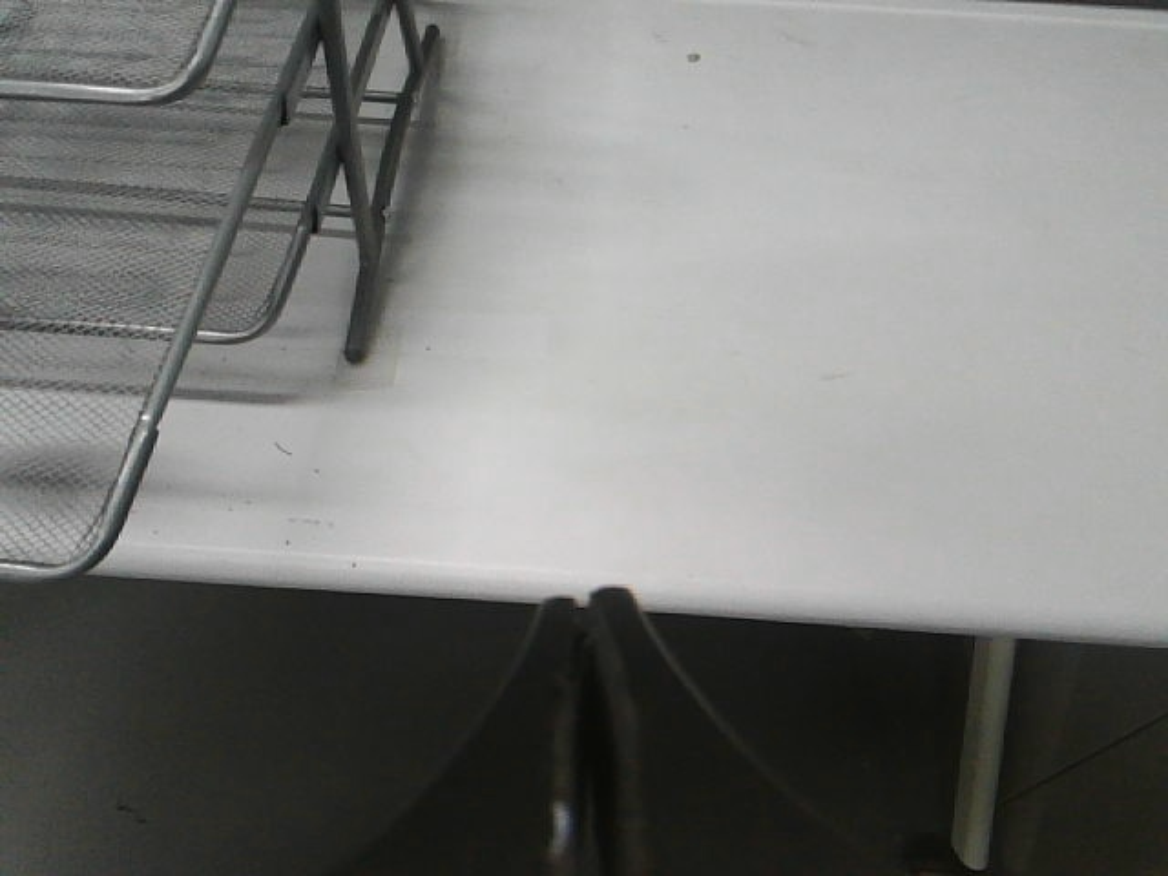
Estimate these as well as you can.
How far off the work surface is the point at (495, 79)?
around 0.00 m

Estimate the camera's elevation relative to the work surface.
around 0.37 m

